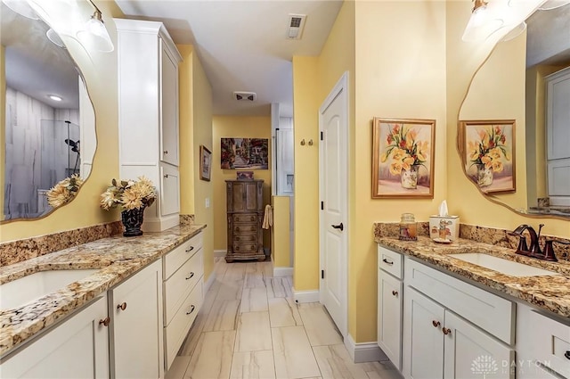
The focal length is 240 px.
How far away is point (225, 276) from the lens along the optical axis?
3.53 m

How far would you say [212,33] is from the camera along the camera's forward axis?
7.50ft

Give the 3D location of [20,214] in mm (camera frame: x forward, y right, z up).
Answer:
(1102, -1226, -116)

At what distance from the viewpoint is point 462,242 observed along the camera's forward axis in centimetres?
150

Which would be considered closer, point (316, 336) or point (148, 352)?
point (148, 352)

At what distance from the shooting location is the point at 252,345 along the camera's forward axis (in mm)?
1920

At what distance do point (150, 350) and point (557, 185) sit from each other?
2.18 meters

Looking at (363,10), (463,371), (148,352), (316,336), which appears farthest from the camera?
(316,336)

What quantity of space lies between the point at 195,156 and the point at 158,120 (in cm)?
67

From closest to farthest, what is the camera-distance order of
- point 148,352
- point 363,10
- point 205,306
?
point 148,352 < point 363,10 < point 205,306

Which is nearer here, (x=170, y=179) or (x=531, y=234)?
(x=531, y=234)

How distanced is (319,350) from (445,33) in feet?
8.47

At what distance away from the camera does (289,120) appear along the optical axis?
4.77 m

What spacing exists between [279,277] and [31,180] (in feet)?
9.63

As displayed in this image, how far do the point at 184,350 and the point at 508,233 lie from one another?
2.31 meters

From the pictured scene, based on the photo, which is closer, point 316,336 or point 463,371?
point 463,371

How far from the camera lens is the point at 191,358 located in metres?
1.78

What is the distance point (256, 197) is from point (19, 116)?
335cm

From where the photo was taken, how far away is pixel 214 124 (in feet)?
15.6

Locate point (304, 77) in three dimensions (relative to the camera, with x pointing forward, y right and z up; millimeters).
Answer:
(2762, 223, 1307)

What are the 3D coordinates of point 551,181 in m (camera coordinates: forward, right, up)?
(1.14, 1.29, 0.04)

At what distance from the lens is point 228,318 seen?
234cm

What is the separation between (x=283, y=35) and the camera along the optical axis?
233 centimetres
